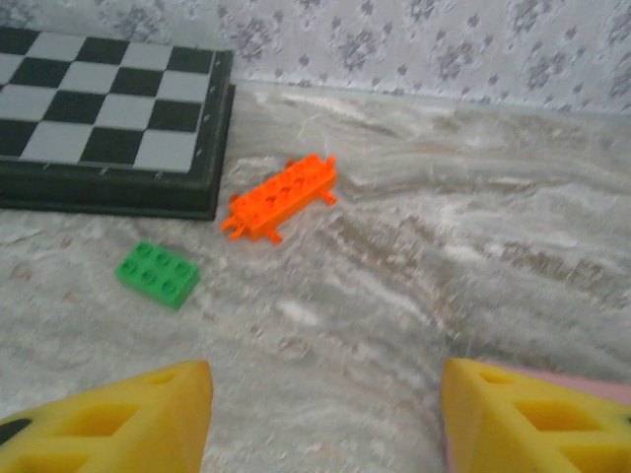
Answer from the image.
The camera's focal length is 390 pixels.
Prompt: Making a two-panel strip of the small orange block at <308, 179> and the green block at <152, 270> arranged as they are in the photo, which panel goes on the left, the green block at <152, 270> or the small orange block at <308, 179>?
Response: the green block

Prompt: If motion from the small orange block at <308, 179>'s position to the green block at <152, 270>'s position continued one more equal step, would it end up to the right or left of the green block at <152, 270>?
Response: left

Prompt: If a horizontal line swept down the image from its top edge, which would it touch first, the green block at <152, 270> or the small orange block at <308, 179>?
Response: the small orange block

